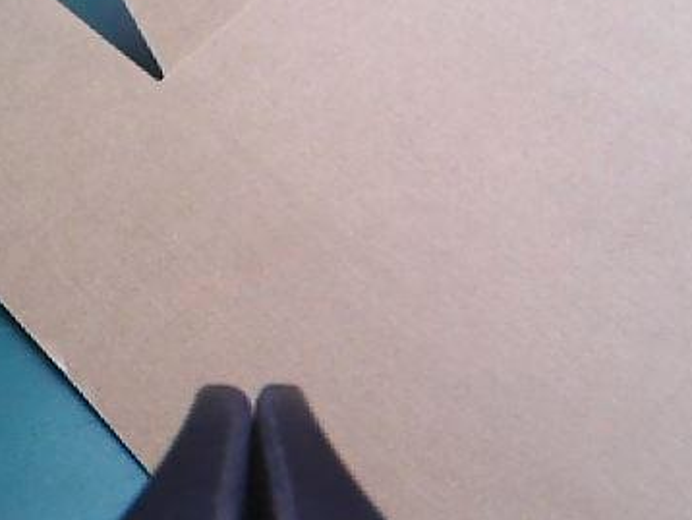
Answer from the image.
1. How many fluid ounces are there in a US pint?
There are 16 US fluid ounces in a US pint.
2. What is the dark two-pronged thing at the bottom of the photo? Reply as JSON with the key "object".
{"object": "gripper fingers"}
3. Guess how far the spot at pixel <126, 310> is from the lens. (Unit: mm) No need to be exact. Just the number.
340
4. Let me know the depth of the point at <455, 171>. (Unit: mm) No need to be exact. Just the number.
344
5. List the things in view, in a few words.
Brown cardboard-like sheet, teal surface, gripper fingers
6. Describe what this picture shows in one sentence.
A dark two-fingered gripper is over a flat brown sheet that looks like cardboard, with a teal surface showing past its edge and through a pointed gap.
